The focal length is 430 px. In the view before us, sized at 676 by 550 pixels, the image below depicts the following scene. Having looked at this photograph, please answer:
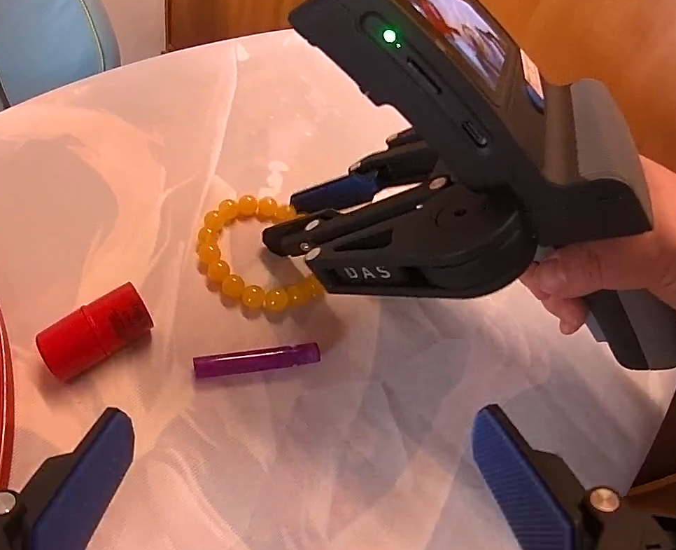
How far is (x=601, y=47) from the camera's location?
0.33 metres

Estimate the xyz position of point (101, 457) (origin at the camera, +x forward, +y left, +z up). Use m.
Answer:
(0.085, 0.057, -0.044)

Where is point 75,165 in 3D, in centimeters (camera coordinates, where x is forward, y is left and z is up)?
(24.1, 17.2, 7.5)

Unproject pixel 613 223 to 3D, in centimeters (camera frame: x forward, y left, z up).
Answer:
(10.1, -7.6, 1.5)

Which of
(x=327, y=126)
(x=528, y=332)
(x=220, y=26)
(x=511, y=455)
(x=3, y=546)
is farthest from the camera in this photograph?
(x=220, y=26)

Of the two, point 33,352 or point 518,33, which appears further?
point 518,33

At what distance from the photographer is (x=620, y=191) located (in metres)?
0.09

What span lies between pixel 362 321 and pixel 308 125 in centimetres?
16.3

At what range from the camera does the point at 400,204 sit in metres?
0.15

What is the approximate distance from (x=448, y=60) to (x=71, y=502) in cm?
13.4

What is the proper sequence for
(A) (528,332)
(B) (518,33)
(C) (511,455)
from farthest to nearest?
(B) (518,33) > (A) (528,332) > (C) (511,455)

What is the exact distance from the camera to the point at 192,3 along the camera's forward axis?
82.7 centimetres

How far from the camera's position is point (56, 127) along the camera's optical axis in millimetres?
257

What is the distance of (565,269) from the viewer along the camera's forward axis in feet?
0.42

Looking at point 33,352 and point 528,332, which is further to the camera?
point 528,332

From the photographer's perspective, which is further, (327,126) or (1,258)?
(327,126)

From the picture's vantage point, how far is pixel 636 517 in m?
0.06

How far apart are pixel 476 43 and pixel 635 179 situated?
0.192 ft

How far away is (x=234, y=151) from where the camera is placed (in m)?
0.28

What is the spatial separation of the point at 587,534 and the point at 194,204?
0.801 feet

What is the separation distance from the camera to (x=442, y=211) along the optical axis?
0.437 ft

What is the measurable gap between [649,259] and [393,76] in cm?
9.5

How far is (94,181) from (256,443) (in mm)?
189
